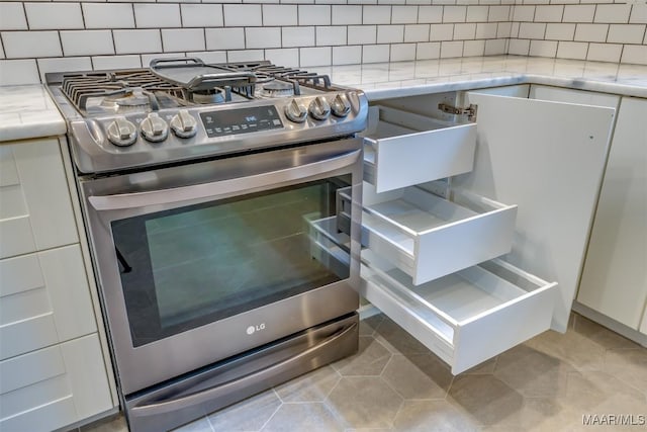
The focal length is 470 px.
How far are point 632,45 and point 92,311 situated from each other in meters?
2.24

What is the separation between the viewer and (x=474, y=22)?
2.30 meters

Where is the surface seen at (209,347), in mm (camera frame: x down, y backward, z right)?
(349, -1250, -302)

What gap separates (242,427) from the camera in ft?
4.33

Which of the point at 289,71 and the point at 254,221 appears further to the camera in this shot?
the point at 289,71

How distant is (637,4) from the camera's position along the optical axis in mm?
1920

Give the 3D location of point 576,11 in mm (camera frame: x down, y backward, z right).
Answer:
(-923, -2131, 1145)

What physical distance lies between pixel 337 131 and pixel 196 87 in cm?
36

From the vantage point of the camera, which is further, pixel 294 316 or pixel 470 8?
pixel 470 8

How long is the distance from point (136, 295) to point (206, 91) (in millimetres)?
515

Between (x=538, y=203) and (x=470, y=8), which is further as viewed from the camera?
(x=470, y=8)

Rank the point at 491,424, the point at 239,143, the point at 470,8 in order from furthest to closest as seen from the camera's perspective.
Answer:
the point at 470,8
the point at 491,424
the point at 239,143

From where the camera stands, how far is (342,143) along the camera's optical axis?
1.25m

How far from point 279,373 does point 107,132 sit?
85cm

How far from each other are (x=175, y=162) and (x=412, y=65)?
131cm

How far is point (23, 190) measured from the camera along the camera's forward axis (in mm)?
994

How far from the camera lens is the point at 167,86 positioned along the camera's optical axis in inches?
48.9

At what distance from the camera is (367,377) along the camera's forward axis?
1.50 meters

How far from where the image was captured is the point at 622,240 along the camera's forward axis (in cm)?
154

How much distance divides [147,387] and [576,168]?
129cm

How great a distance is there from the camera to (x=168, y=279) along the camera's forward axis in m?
1.14

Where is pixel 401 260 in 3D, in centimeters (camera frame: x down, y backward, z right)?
(12, -132, 22)

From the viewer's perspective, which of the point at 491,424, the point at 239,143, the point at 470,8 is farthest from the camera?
the point at 470,8
